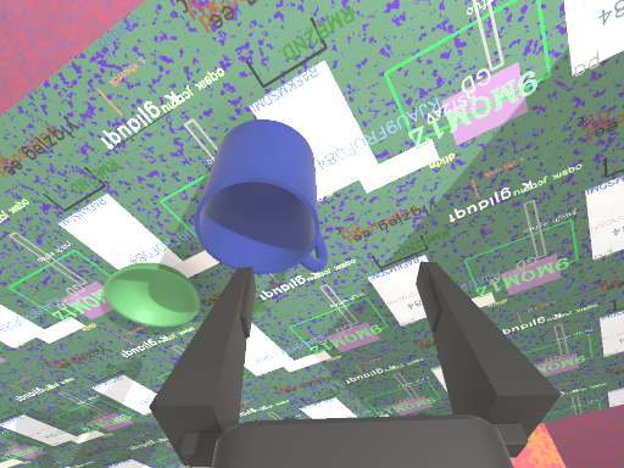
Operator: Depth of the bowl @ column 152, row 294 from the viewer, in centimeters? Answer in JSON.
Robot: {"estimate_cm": 38.0}
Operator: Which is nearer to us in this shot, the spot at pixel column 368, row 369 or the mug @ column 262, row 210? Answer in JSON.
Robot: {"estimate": "mug @ column 262, row 210"}
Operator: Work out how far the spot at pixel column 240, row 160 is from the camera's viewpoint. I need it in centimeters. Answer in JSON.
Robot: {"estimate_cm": 22.4}
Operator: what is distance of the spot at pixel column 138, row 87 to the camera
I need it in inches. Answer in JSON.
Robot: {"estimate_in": 10.0}
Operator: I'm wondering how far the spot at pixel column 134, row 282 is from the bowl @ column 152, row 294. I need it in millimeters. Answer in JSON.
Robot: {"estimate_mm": 23}
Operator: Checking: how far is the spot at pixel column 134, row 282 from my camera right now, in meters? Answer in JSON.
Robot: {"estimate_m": 0.367}
